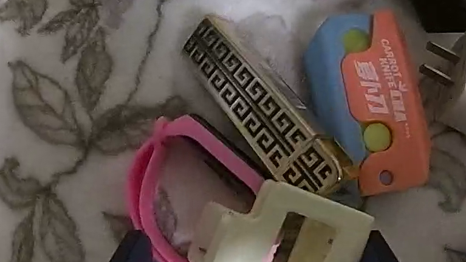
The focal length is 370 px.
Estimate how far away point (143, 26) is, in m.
0.153
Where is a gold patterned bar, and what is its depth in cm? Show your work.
Pixel: (263, 108)
Opposite edges: (239, 131), (290, 88)
Size in pixels = sqrt((290 - 239)^2 + (131 - 88)^2) = 67 px
Physical size ≈ 2.2 cm
Distance from the camera = focal length * physical size / size in pixels = 370 * 2.2 / 67 = 12.1 cm
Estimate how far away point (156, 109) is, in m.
0.145
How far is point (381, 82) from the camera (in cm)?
12.6
